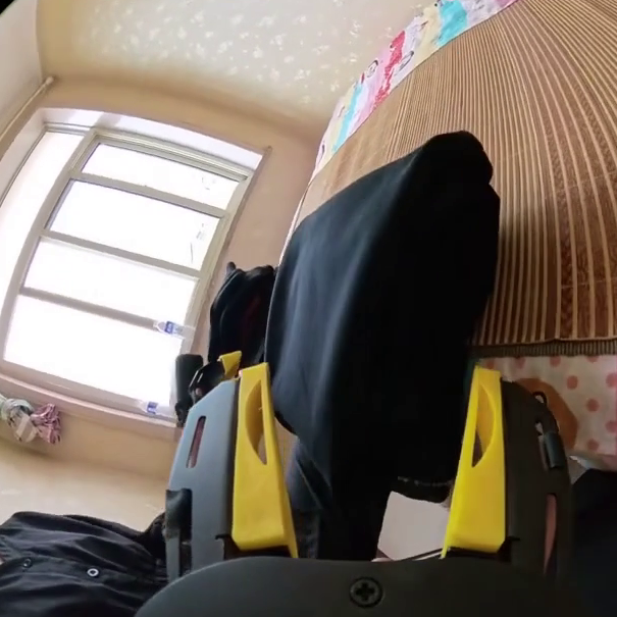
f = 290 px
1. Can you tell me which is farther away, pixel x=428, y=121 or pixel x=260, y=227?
pixel x=260, y=227
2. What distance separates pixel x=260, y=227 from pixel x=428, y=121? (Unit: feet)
4.1
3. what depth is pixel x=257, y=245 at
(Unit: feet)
5.1
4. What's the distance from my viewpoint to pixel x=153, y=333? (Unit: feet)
4.7
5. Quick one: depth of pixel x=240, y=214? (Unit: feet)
5.2
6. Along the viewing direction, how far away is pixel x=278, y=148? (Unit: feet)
5.4
